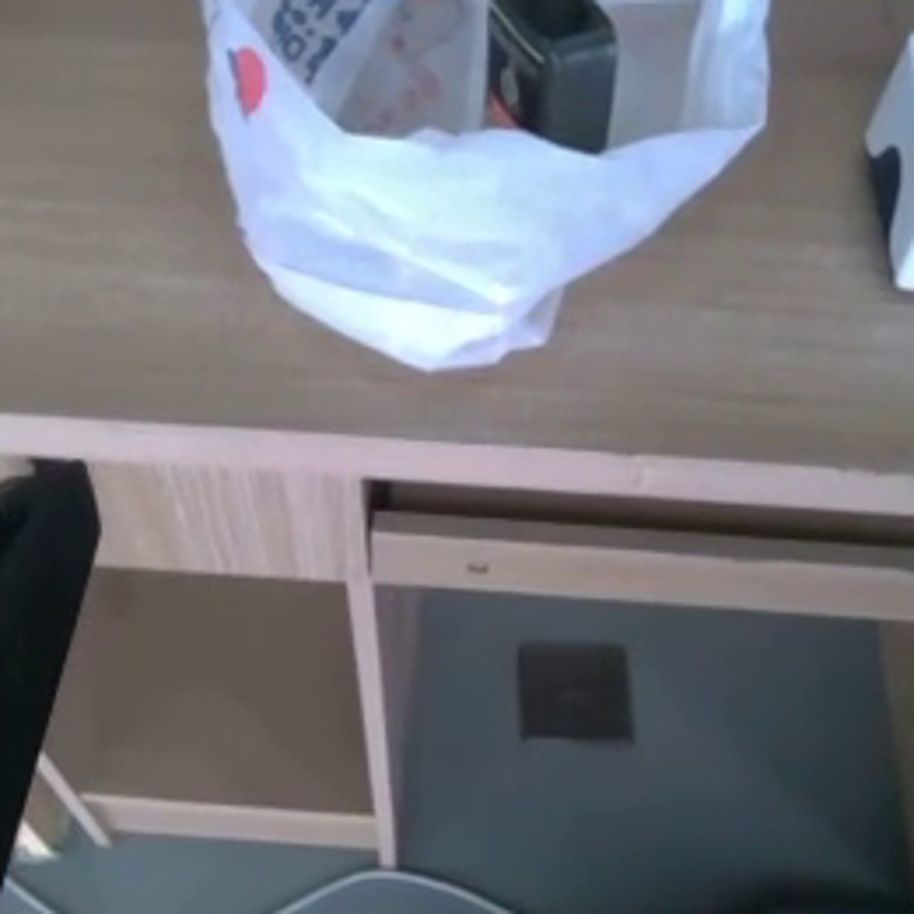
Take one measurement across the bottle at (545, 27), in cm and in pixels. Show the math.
Physical size ≈ 5.3 cm
Endpoints: (490, 25), (609, 30)
Size in the image = sqrt((609 - 490)^2 + (30 - 25)^2) = 119 px
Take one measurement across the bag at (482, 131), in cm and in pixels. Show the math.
Physical size ≈ 23.4 cm
Endpoints: (215, 131), (758, 131)
Size in the image = 758 - 215 = 543 px
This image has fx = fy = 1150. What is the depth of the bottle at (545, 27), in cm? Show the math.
Distance from the camera = focal length * physical size / size in the image = 1150 * 5.3 / 119 = 51.2 cm
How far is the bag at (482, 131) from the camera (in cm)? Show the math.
Distance from the camera = focal length * physical size / size in the image = 1150 * 23.4 / 543 = 49.6 cm
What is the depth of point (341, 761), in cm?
103.5
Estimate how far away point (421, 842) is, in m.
1.113
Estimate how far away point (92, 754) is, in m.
1.030
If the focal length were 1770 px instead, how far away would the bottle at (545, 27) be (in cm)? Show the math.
Distance from the camera = focal length * physical size / size in the image = 1770 * 5.3 / 119 = 78.8 cm
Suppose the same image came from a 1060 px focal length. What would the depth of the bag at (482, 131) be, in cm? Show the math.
Distance from the camera = focal length * physical size / size in the image = 1060 * 23.4 / 543 = 45.7 cm
